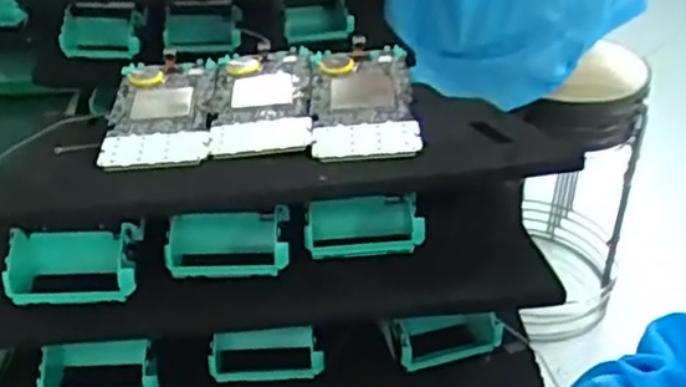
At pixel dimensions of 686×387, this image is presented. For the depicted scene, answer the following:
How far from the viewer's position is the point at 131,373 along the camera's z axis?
0.458m

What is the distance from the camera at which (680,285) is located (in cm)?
165.4

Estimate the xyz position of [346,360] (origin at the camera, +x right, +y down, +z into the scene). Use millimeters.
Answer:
(2, 106, 460)

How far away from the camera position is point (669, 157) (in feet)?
5.128

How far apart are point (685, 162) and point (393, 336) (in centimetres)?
133.7

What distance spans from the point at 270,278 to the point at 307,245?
29mm

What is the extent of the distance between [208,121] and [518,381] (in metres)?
0.263

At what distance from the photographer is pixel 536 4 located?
1031 mm

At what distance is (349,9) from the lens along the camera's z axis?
0.713 metres

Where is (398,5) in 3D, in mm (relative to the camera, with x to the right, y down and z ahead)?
(72, -246, 951)

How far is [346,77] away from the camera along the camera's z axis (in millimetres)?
508

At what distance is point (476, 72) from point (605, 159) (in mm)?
453

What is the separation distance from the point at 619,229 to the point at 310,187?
51.14 inches

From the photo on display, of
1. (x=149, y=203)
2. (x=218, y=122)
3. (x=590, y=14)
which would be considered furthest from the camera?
(x=590, y=14)

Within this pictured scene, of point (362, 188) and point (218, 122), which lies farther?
point (218, 122)

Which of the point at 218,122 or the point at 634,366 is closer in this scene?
the point at 634,366

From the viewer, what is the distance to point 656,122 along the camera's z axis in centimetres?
150.2

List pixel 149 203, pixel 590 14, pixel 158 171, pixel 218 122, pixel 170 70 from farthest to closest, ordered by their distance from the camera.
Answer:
1. pixel 590 14
2. pixel 170 70
3. pixel 218 122
4. pixel 158 171
5. pixel 149 203

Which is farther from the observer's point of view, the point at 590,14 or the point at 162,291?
the point at 590,14

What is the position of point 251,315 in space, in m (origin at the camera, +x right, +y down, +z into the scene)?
(-0.051, 0.068, 0.404)

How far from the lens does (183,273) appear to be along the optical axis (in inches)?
16.10

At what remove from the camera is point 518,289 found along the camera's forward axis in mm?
419

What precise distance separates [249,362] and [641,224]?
1.322m
